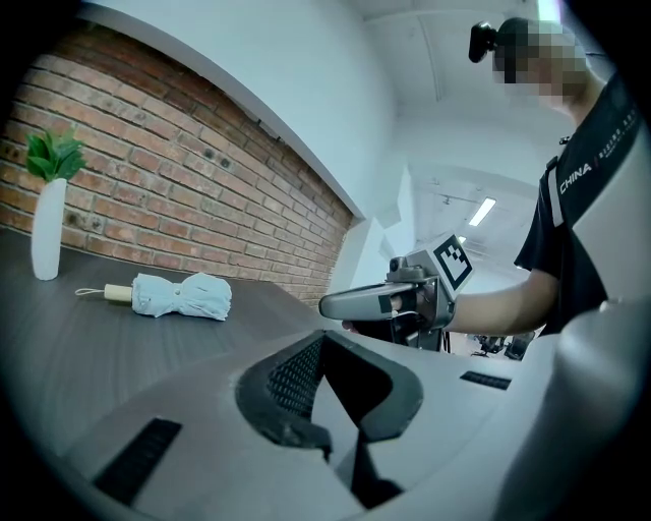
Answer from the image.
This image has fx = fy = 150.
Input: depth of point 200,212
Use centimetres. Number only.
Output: 47.2
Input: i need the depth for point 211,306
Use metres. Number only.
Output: 0.300
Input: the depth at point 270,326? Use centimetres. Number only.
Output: 41.3
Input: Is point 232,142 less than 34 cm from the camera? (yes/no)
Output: no
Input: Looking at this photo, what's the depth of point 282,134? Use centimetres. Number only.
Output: 55.9
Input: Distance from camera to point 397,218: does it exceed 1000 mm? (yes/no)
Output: yes
